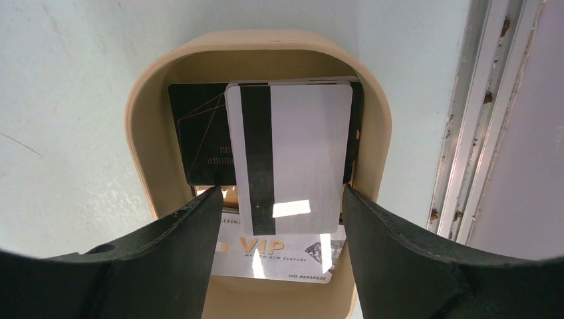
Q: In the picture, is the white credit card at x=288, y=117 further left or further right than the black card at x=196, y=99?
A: right
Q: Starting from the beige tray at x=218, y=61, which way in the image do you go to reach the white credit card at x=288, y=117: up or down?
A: down
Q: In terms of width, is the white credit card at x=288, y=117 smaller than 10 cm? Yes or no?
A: yes
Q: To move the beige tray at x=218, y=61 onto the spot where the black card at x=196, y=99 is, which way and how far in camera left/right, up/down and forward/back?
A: left by 0.9 cm, down by 1.8 cm, back by 0.4 cm
